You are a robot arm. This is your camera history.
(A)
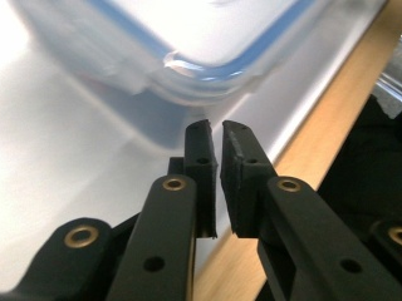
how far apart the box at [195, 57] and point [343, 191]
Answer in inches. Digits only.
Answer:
5.2
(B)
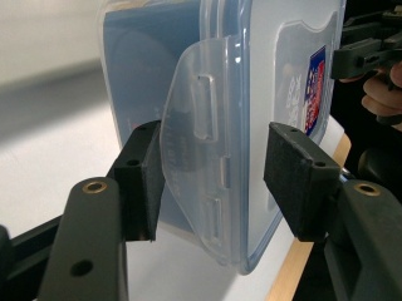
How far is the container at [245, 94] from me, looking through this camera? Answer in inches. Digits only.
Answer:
4.0
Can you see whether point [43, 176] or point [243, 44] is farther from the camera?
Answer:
point [43, 176]
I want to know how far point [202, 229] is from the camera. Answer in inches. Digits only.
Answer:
5.6
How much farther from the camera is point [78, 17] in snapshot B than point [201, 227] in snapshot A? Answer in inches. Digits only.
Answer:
8.2
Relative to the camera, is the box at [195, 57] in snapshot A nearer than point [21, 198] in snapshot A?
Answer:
No
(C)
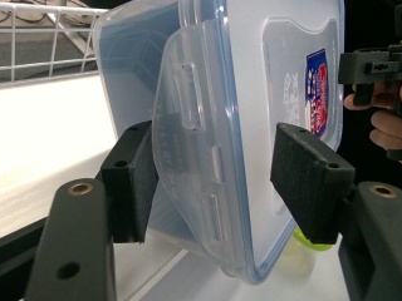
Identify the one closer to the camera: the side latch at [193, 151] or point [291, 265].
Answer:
side latch at [193, 151]
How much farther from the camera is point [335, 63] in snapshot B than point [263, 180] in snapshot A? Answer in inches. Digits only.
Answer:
4.8
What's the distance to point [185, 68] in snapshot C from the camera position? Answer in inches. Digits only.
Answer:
3.8
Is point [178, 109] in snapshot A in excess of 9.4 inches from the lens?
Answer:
No
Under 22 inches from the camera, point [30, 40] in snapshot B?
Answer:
Yes
